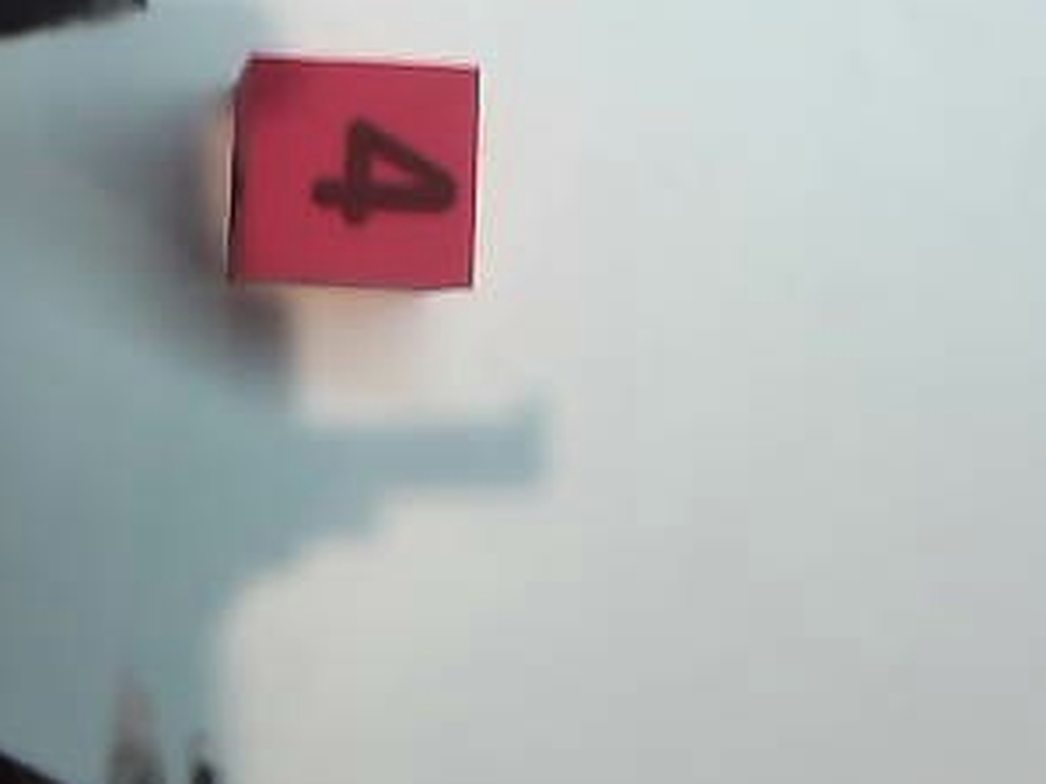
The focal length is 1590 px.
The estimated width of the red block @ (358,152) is 5.2 cm.
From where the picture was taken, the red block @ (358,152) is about 34.2 cm away.
